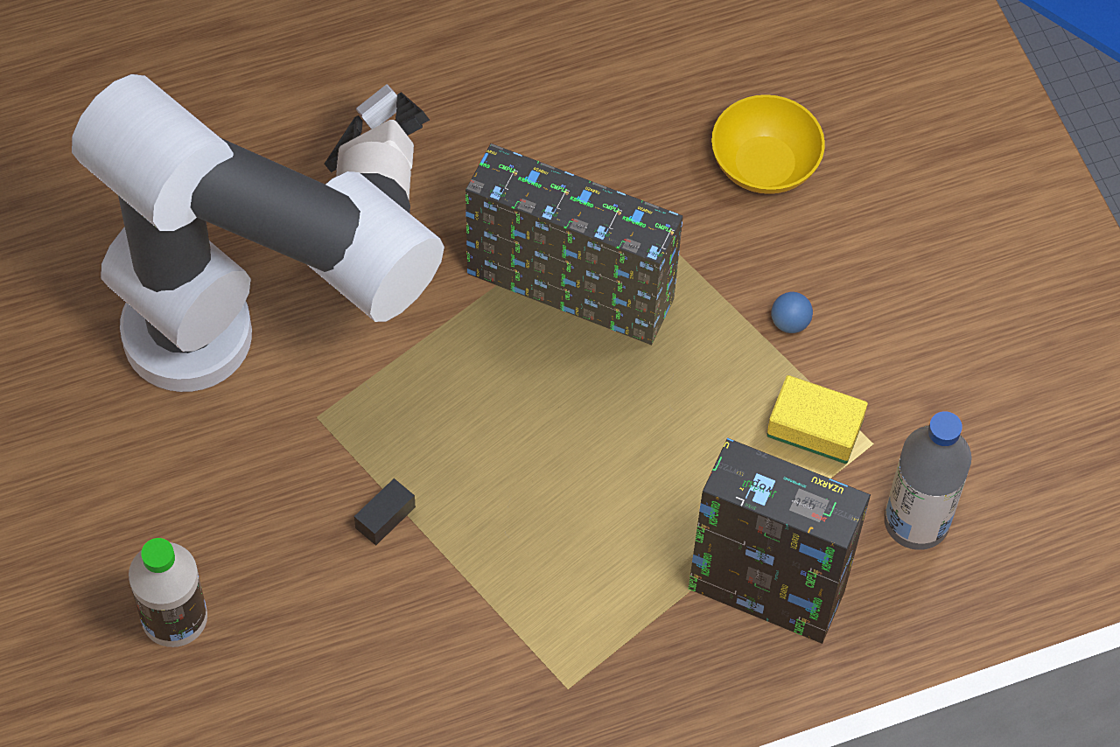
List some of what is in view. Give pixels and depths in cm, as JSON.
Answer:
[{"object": "bowl", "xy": [767, 143], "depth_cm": 293.6}, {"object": "bottle", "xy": [168, 593], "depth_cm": 255.4}]

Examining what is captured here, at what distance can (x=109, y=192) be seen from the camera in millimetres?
2896

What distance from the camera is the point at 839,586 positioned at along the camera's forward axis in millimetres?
2573

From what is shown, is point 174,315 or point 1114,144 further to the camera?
point 1114,144

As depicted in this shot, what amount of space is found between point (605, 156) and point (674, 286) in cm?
19.7

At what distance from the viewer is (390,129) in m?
2.725

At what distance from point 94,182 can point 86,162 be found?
0.402m

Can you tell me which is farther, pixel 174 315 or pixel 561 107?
pixel 561 107

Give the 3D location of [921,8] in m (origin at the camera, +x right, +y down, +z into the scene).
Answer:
(0.401, -0.405, 3.030)

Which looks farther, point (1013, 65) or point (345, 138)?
point (1013, 65)

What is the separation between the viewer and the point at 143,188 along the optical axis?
2465 millimetres

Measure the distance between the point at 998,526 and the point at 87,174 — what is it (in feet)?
3.361

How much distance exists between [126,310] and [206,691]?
41.6 centimetres

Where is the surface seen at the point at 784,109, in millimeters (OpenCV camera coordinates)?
(240, -282, 2926)

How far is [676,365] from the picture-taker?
9.211ft

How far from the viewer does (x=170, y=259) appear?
2606 millimetres

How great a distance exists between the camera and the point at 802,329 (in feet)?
9.216

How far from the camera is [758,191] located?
2871 mm
